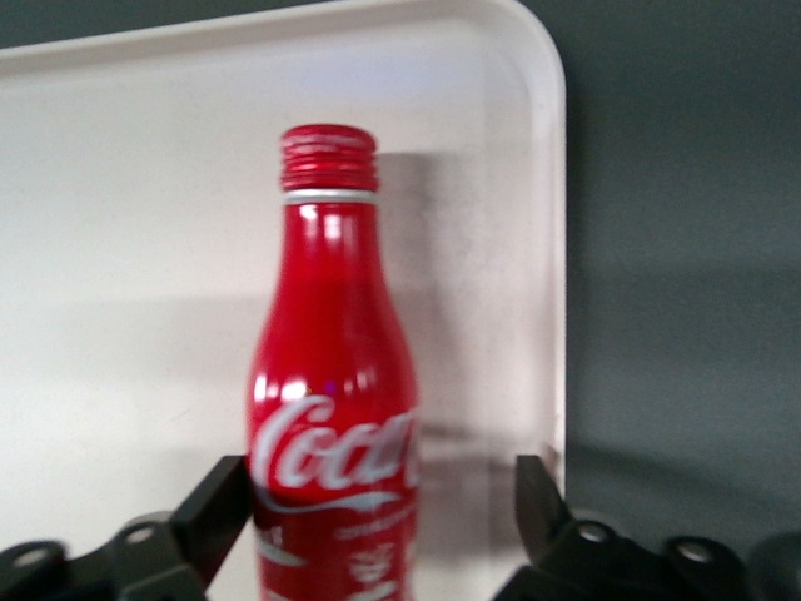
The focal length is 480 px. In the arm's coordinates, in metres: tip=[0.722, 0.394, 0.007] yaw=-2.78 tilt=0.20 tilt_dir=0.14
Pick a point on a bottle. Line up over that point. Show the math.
Bottle: at (331, 415)
Spot straight below the gripper: (375, 466)
Error right in the picture ≈ -0.005 m
Error up in the picture ≈ 0.023 m
Picture right, in the arm's axes = (cos(yaw), sin(yaw)) = (cos(-2.78), sin(-2.78)) = (-0.935, -0.354)
Picture up, in the arm's axes = (-sin(yaw), cos(yaw)) = (0.354, -0.935)
Move = error right × picture right + error up × picture up = -0.005 × (-0.935, -0.354) + 0.023 × (0.354, -0.935) = (0.013, -0.020) m
New position = tip + move = (0.722, 0.394) + (0.013, -0.020) = (0.735, 0.374) m
Distance to move = √(0.013² + (-0.020)²) = 0.024 m
Lined up already (within 0.02 m)? 0.024 ≥ 0.02, so no
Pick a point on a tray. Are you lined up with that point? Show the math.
Tray: at (125, 188)
Spot straight below the gripper: (375, 466)
Error right in the picture ≈ -0.116 m
Error up in the picture ≈ 0.098 m
Picture right, in the arm's axes = (cos(yaw), sin(yaw)) = (cos(-2.78), sin(-2.78)) = (-0.935, -0.354)
Picture up, in the arm's axes = (-sin(yaw), cos(yaw)) = (0.354, -0.935)
Move = error right × picture right + error up × picture up = -0.116 × (-0.935, -0.354) + 0.098 × (0.354, -0.935) = (0.143, -0.051) m
New position = tip + move = (0.722, 0.394) + (0.143, -0.051) = (0.865, 0.343) m
Distance to move = √(0.143² + (-0.051)²) = 0.152 m
Lined up (within 0.02 m)? 0.152 ≥ 0.02, so no
